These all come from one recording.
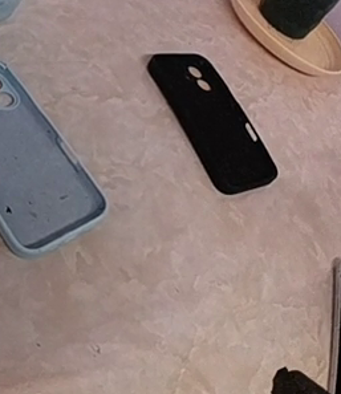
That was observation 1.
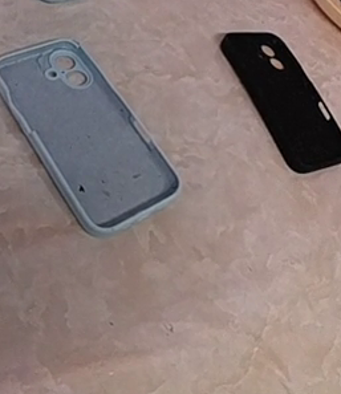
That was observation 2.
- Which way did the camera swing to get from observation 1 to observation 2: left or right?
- left
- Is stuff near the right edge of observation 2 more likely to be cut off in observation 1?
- no
